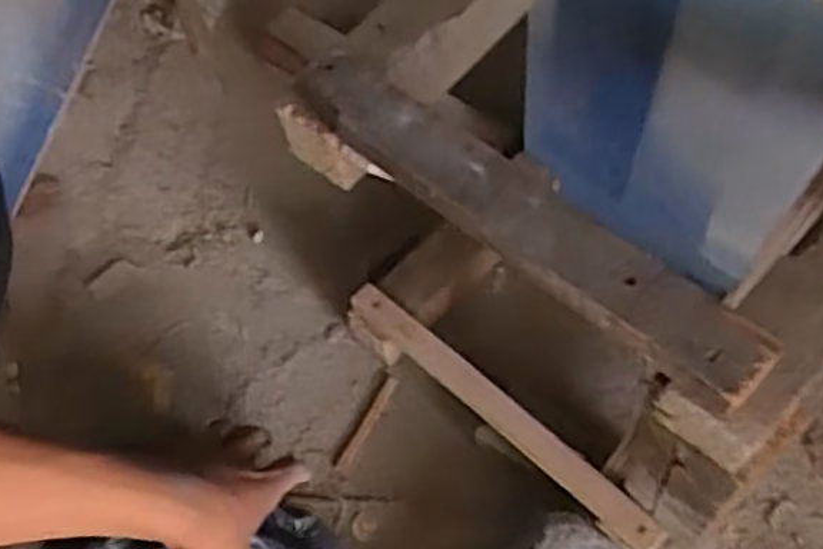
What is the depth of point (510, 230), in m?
0.359
